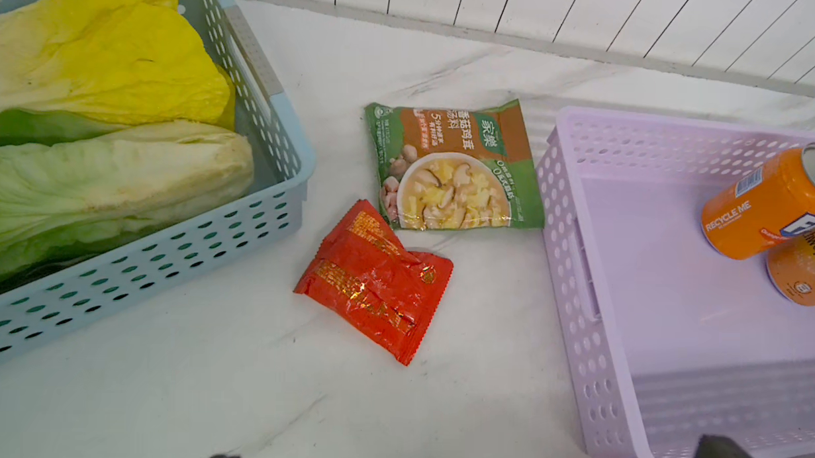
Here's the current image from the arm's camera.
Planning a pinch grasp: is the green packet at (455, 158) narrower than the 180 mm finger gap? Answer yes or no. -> yes
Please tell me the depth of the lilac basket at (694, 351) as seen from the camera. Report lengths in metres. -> The camera is 0.392 m from the lilac basket at (694, 351).
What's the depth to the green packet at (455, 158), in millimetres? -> It's about 395 mm away.
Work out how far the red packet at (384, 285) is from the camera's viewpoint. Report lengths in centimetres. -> It's 32.6 cm away.
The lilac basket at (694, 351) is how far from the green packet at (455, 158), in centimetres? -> It's about 26.3 cm.
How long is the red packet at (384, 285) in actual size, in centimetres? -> 9.8 cm, roughly.
